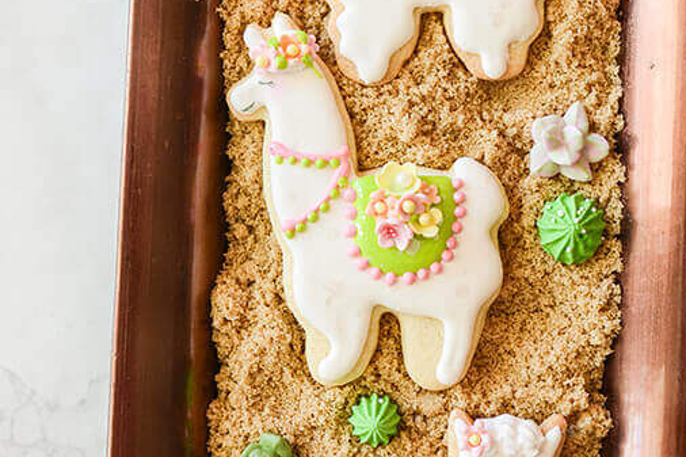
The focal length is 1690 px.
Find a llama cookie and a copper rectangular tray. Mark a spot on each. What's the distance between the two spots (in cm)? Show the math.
Llama cookie: at (366, 225), depth ≈ 48.5 cm
Copper rectangular tray: at (656, 225), depth ≈ 48.7 cm
Offset in the image plane ≈ 8.4 cm
Depth offset = 48.7 - 48.5 = 0.2 cm
Total distance = sqrt(offset in the image plane^2 + depth offset^2) = sqrt(8.4^2 + 0.2^2) = 8.4 cm
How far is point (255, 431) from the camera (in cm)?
49.6
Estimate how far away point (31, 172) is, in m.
0.532
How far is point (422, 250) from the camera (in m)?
0.484
